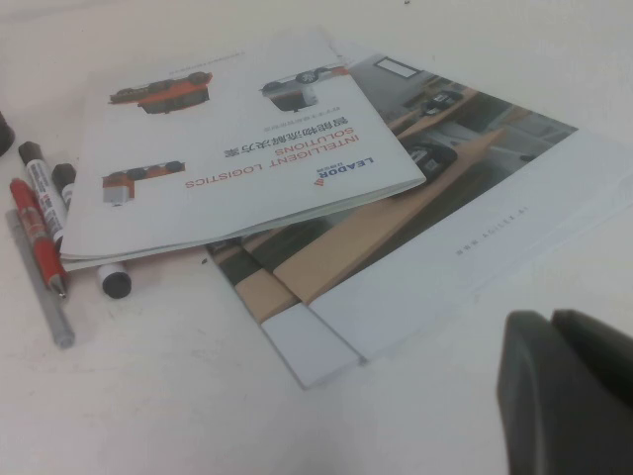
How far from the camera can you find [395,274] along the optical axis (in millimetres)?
317

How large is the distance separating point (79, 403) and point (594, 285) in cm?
25.5

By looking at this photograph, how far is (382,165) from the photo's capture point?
39.3 cm

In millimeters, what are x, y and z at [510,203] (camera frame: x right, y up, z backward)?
(117, 24, -346)

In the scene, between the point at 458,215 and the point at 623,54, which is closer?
the point at 458,215

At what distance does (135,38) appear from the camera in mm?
647

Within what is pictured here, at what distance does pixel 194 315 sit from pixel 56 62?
1.427ft

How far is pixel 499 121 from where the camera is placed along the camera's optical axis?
0.413 metres

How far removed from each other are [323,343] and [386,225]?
92 mm

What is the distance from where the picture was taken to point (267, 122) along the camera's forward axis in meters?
0.462

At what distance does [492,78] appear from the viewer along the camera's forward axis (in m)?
0.460

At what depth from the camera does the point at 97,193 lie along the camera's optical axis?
0.417m

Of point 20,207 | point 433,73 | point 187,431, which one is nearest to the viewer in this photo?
point 187,431

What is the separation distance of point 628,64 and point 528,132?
11.7 centimetres

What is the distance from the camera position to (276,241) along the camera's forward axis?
352 millimetres

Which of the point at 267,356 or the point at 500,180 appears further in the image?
the point at 500,180

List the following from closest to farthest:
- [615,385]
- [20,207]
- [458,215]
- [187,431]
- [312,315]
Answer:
1. [615,385]
2. [187,431]
3. [312,315]
4. [458,215]
5. [20,207]

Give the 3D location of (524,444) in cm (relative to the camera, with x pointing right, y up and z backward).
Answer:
(3.6, -3.4, -10.1)

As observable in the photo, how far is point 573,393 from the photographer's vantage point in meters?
0.083

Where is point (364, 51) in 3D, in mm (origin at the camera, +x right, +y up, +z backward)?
(50, 171, -533)

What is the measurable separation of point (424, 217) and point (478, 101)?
137 mm

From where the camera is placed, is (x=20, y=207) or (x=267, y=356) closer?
(x=267, y=356)

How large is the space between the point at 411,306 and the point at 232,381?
0.095m
